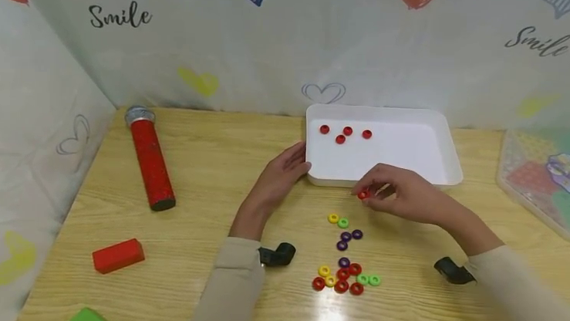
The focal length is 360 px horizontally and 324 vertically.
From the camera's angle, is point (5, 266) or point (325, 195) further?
point (325, 195)

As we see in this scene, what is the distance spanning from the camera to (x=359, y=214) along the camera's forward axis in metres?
0.592

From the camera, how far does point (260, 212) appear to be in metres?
0.512

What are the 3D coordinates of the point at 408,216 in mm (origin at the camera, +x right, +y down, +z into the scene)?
(165, 83, 471)

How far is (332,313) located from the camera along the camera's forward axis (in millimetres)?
498

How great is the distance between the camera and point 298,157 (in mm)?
618

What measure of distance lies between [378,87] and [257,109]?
23.5cm

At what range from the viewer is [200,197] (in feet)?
1.977

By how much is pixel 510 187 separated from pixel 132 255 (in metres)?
0.643

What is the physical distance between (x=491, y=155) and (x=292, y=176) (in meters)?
0.417

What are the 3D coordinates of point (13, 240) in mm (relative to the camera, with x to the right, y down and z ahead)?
(-352, 116, 477)

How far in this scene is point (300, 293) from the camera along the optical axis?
0.513 m

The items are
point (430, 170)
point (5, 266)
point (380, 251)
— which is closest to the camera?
point (5, 266)

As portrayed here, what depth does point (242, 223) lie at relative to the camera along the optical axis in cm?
50.5

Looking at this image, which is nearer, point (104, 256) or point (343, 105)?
point (104, 256)

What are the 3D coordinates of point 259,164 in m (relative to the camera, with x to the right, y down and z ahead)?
(-0.045, 0.008, 0.644)

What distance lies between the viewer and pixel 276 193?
0.527 m

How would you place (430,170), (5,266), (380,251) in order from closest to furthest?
(5,266) → (380,251) → (430,170)

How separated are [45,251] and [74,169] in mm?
150

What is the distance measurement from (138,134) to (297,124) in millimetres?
295

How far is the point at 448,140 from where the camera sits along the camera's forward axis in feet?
2.127

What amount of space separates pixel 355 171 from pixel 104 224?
443 mm

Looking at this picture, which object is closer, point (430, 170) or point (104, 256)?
point (104, 256)
